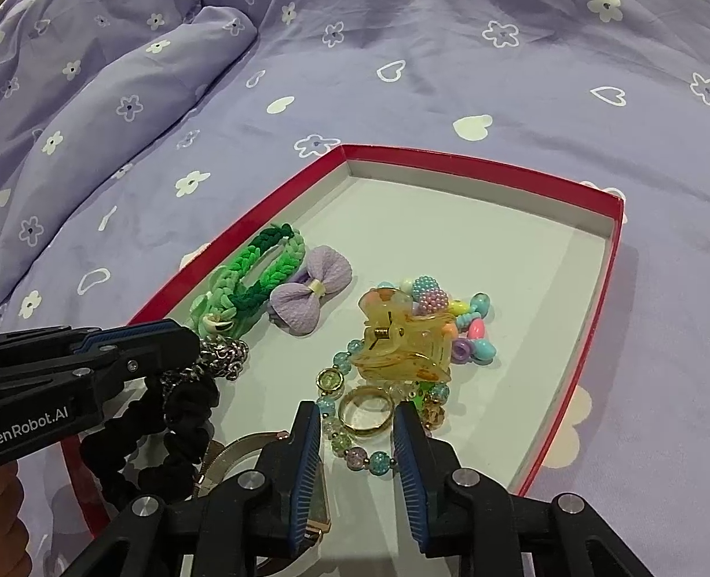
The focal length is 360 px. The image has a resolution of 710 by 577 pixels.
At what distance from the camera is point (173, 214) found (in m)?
0.312

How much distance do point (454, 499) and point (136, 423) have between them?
151mm

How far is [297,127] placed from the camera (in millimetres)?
349

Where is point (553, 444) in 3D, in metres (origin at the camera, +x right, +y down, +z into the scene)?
(0.075, 0.057, 0.109)

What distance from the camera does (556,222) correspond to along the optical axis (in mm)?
188

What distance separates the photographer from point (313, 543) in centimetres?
10.4

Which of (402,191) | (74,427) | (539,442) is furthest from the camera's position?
(402,191)

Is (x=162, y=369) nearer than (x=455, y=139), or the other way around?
(x=162, y=369)

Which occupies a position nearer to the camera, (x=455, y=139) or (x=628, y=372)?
(x=628, y=372)

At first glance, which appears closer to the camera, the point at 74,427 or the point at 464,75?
the point at 74,427

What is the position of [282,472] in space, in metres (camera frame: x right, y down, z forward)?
(-0.018, 0.046, 0.080)

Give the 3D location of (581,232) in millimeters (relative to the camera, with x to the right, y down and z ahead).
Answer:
(133, -36, 178)

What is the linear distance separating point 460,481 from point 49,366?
147 millimetres

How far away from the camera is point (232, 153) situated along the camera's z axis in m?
0.356

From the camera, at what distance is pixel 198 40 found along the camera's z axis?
477 mm

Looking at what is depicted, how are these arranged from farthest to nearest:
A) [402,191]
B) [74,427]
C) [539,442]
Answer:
[402,191], [539,442], [74,427]

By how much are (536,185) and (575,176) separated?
5.5 cm

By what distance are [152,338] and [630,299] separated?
0.764 ft

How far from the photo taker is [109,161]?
444 millimetres

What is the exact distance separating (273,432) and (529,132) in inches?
11.29

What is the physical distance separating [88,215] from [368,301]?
47.4cm

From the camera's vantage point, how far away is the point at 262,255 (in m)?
0.214

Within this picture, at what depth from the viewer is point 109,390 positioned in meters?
0.108
